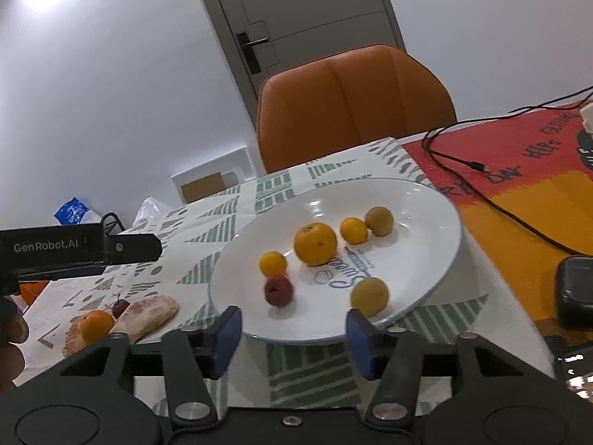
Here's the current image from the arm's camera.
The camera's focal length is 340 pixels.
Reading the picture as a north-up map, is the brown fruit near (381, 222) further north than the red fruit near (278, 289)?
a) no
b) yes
b) yes
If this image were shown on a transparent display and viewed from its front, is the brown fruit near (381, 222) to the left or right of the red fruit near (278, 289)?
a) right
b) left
a) right
